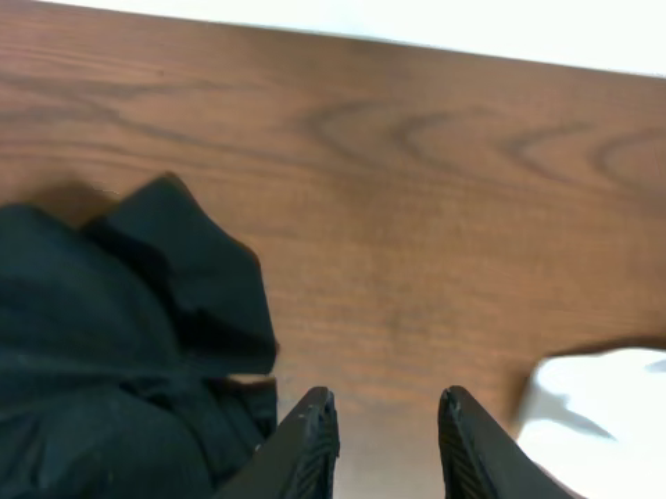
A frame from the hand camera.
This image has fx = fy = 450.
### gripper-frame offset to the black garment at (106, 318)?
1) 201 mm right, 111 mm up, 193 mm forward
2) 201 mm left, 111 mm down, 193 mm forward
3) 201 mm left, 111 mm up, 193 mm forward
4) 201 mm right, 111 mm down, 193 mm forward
2

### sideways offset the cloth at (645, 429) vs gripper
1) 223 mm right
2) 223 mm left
1

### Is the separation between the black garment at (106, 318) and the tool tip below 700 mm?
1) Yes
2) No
1

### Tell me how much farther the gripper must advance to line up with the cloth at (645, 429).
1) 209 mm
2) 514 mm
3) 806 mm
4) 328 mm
1

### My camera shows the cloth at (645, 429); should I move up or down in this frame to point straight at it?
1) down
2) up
1

